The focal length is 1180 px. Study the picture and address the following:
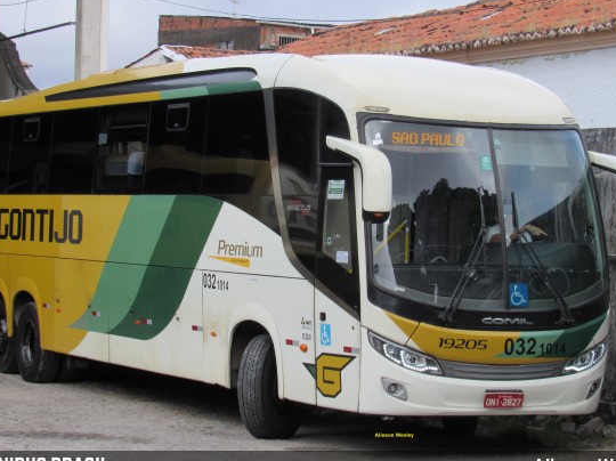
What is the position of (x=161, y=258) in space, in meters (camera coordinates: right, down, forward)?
(-1.53, 0.29, 12.26)

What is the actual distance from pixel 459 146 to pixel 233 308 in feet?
9.16

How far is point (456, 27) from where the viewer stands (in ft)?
79.0

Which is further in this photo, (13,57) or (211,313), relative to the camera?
(13,57)

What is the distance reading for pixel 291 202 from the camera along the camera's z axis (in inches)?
405

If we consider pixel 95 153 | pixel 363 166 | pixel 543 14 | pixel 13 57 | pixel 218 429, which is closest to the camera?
pixel 363 166

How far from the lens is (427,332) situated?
30.2 ft

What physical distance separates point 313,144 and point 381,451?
107 inches

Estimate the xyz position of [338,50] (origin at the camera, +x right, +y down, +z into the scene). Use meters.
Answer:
(0.69, -4.10, 26.78)

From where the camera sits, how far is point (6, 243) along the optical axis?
15419 millimetres

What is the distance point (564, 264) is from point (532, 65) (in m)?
12.0

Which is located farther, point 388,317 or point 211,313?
point 211,313

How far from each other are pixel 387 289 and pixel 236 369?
2.39 meters

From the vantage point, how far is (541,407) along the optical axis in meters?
9.49

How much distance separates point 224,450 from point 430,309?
2.23 m

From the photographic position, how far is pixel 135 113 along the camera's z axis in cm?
1290

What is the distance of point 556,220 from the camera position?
9.83 meters

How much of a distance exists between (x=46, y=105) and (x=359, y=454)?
7037 mm

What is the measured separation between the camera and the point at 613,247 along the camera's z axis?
36.7 ft

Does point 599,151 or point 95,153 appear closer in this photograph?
point 599,151

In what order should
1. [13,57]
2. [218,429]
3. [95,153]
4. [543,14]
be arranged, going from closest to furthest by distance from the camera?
[218,429], [95,153], [543,14], [13,57]

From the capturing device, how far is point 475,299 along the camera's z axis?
369 inches

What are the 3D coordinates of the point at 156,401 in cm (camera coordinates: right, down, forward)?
(-173, 195, 1348)
